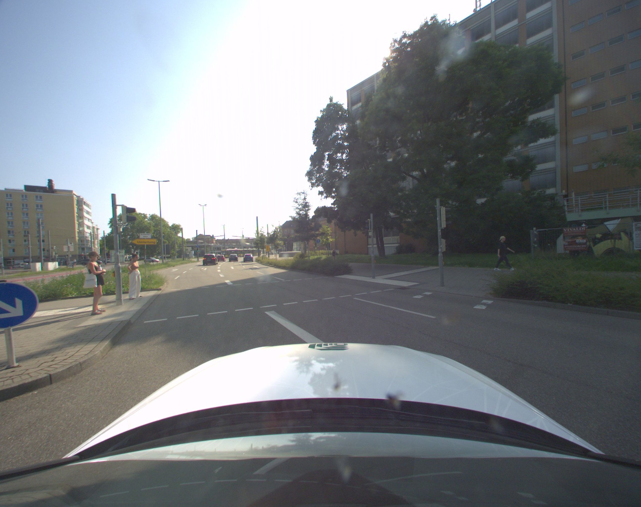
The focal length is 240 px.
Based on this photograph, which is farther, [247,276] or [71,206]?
[71,206]

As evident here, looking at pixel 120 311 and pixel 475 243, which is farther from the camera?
pixel 475 243

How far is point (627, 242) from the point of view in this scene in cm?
1165

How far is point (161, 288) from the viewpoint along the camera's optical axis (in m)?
10.8

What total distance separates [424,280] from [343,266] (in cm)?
607

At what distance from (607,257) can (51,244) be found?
120 m

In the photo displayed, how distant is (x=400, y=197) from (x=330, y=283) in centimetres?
997

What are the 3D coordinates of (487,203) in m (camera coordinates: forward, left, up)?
(18.58, -12.56, 3.73)

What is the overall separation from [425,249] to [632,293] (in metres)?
28.2

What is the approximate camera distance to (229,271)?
2277 centimetres

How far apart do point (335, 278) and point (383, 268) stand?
4.73m

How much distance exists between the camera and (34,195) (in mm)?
74560

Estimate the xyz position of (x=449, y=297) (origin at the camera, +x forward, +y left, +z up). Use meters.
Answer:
(7.62, -3.97, -1.44)

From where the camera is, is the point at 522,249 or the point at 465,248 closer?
the point at 522,249

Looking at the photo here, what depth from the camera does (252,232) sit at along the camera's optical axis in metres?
52.2

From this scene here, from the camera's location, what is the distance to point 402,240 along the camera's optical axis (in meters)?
35.0

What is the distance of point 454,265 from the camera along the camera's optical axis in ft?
50.6

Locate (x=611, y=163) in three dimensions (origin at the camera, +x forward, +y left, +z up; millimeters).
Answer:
(5503, -6579, 2001)

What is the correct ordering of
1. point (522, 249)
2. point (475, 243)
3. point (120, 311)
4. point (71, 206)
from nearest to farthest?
point (120, 311) → point (522, 249) → point (475, 243) → point (71, 206)

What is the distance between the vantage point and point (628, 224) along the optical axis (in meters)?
11.0

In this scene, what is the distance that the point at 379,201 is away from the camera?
742 inches

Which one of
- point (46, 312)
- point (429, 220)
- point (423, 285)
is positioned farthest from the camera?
point (429, 220)

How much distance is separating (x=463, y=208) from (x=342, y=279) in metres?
10.8
